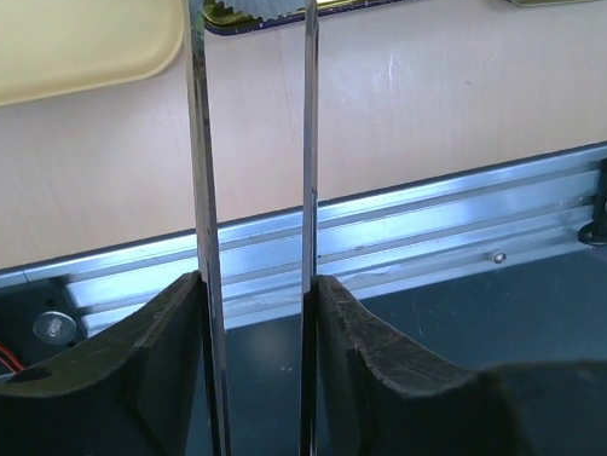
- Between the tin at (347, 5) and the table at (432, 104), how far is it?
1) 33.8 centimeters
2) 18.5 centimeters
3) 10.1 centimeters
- 3) 10.1 centimeters
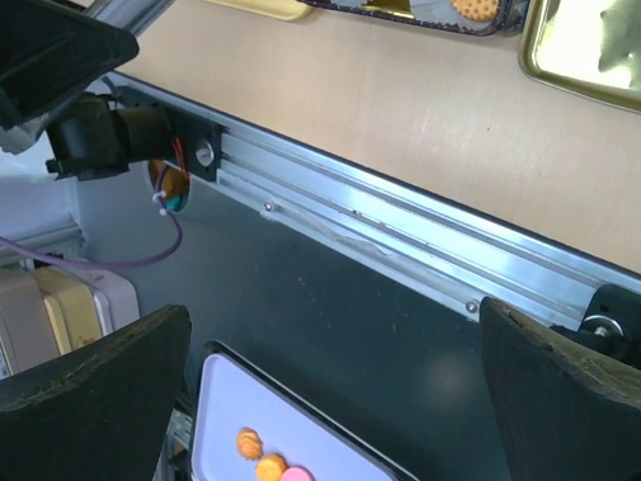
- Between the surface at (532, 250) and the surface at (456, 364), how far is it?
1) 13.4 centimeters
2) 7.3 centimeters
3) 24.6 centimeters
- 1) 13.4 centimeters
